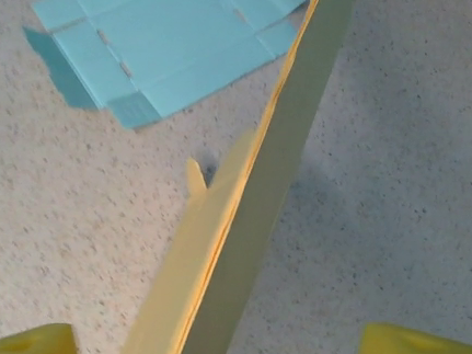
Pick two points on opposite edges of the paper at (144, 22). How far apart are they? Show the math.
Physical size ~ 26.5 cm
Opposite edges: (42, 22), (288, 22)
Size in pixels = 288 - 42 = 246 px
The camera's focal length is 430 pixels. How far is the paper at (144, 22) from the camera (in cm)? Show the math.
Distance = focal length * physical size / size in pixels = 430 * 26.5 / 246 = 46.3 cm
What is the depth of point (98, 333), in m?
0.349
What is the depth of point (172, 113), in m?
0.424
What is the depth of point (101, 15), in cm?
44.8
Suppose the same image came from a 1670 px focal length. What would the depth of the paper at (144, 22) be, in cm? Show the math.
Distance = focal length * physical size / size in pixels = 1670 * 26.5 / 246 = 179.9 cm
